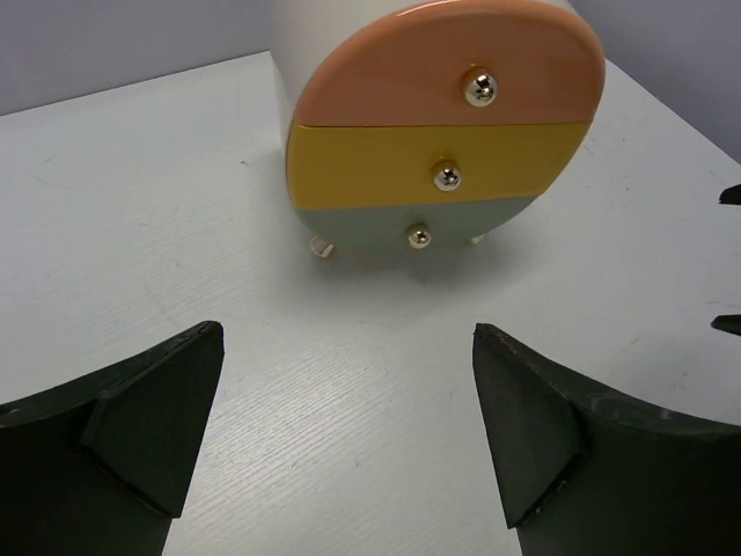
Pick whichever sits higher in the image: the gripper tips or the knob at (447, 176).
The knob at (447, 176).
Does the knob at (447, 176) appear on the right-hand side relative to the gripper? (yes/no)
Yes.
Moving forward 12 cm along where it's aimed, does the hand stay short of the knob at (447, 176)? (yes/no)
Yes.
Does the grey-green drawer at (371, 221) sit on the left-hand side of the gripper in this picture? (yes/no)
No.
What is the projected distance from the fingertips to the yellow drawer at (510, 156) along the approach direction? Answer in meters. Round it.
About 0.19 m.
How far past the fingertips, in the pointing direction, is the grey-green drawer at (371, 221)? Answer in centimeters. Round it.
About 19 cm.
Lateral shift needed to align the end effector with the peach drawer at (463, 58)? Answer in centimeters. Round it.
6 cm to the right.
